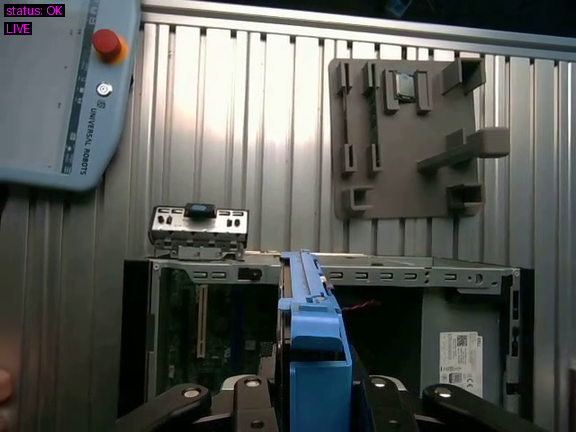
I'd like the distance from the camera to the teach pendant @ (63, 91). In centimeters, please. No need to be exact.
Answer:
42 cm
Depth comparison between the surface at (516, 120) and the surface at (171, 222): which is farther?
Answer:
the surface at (516, 120)
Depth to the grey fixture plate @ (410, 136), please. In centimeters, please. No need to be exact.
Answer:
49 cm
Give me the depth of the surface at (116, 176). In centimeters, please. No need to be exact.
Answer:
45 cm
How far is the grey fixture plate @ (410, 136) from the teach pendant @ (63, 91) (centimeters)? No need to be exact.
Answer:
44 cm
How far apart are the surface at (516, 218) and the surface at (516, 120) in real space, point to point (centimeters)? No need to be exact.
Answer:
14 cm
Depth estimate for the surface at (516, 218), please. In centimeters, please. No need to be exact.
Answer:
51 cm
